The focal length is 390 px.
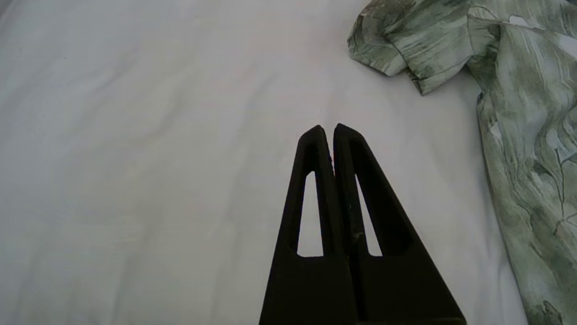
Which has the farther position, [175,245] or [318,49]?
[318,49]

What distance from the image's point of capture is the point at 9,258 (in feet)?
0.868

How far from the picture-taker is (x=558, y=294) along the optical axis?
10.14 inches

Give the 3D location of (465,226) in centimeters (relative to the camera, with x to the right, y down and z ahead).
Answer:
(12.9, 4.7, 28.4)

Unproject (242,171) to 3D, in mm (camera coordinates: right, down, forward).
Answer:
(-36, 7, 300)

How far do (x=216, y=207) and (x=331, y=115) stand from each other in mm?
122

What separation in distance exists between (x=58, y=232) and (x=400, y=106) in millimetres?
281

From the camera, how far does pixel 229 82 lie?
0.340 m

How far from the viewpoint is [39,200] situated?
27.9cm

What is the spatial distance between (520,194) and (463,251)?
6.3cm

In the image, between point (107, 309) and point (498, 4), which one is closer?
point (107, 309)

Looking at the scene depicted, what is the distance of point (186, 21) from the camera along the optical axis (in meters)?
0.371

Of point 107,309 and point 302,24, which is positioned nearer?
point 107,309

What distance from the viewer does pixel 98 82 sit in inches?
12.88

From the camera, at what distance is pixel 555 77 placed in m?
0.299

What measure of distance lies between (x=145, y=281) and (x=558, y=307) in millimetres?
274

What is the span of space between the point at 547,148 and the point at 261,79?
0.800ft

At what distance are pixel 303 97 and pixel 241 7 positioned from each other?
126 millimetres

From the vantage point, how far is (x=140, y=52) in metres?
0.346

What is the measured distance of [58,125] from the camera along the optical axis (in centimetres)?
30.6

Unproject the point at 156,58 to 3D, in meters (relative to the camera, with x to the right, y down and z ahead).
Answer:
(-0.117, -0.092, 0.345)
